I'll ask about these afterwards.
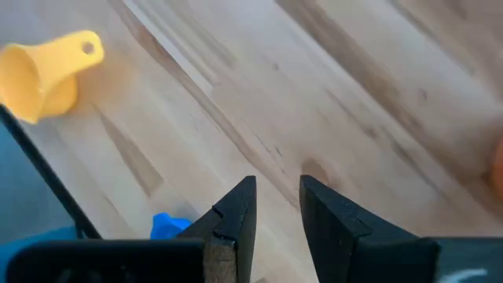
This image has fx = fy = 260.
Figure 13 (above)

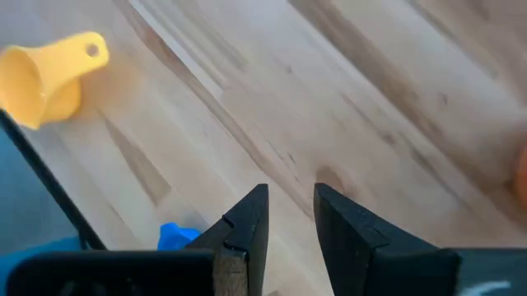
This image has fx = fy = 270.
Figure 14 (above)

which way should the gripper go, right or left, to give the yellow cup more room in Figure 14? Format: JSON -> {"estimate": "right"}
